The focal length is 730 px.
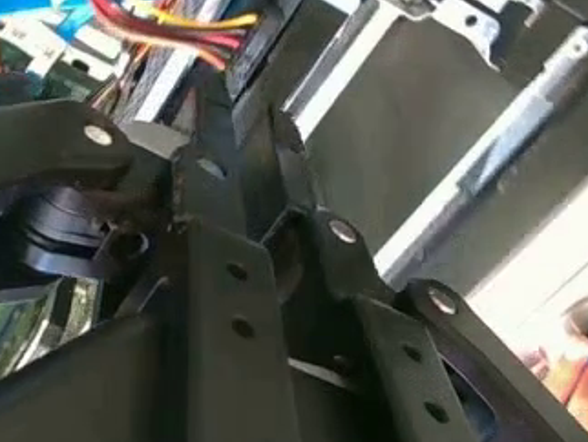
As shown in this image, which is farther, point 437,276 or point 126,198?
point 437,276

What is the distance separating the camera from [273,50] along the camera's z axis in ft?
0.63

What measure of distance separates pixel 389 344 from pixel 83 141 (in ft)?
0.17

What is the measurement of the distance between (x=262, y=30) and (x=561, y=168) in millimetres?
85

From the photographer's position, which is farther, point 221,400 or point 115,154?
point 115,154

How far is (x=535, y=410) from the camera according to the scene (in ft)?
0.35

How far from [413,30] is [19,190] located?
25.3 cm

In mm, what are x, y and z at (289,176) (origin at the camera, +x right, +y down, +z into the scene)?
(-1, -9, 138)

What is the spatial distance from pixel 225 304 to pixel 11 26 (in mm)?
234

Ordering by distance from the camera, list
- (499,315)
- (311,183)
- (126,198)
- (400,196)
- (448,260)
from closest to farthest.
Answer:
(126,198) → (311,183) → (448,260) → (400,196) → (499,315)

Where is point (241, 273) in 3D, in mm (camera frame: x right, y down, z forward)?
(-7, 7, 93)

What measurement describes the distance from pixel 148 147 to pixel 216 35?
0.07m

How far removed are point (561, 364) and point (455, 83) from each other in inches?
10.01

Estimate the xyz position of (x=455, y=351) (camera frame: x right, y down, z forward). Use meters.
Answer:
(0.024, 0.019, 0.115)

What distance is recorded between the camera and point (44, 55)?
0.932ft

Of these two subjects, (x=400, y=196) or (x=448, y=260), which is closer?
(x=448, y=260)

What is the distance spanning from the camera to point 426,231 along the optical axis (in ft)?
0.70

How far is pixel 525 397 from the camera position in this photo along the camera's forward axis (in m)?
0.11

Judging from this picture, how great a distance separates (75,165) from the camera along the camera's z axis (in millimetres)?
101

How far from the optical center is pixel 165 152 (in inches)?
4.79

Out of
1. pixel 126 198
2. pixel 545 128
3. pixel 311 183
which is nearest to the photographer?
pixel 126 198

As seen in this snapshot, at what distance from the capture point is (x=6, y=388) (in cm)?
6.8

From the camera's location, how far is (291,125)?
6.20 inches
